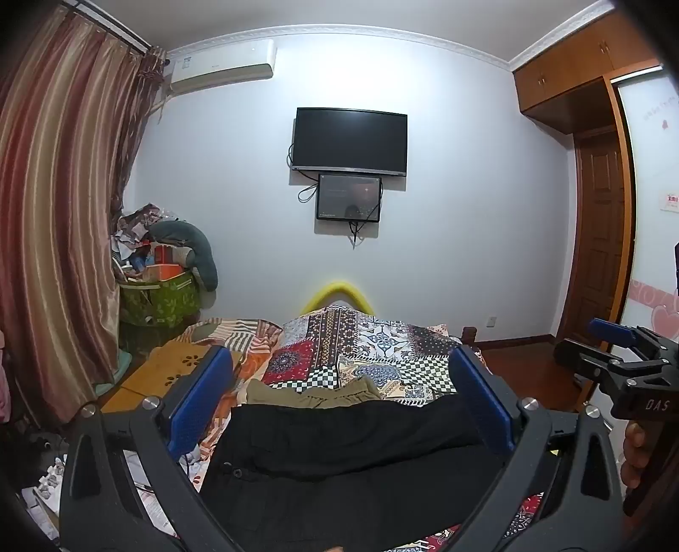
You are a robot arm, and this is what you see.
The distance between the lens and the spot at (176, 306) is 1376mm.
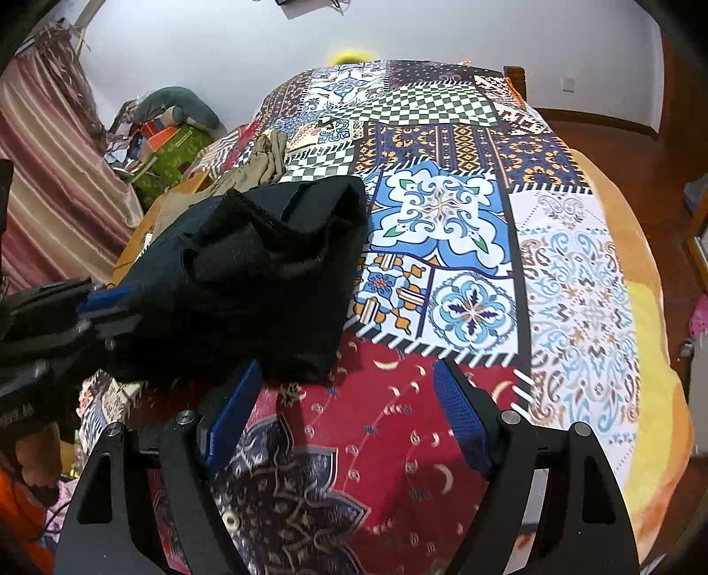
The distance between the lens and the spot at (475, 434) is 69mm.
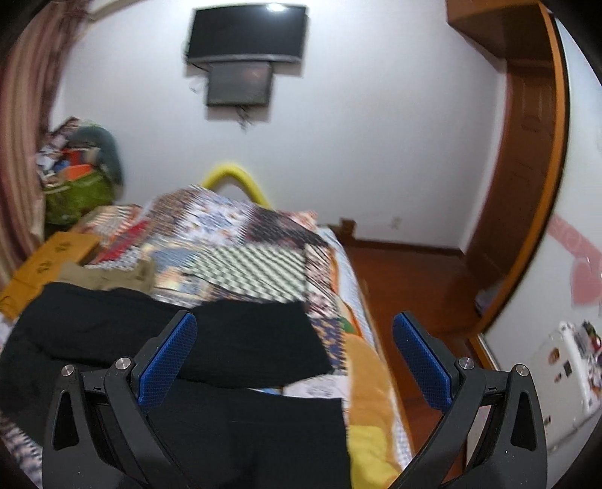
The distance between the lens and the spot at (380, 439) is 259mm.
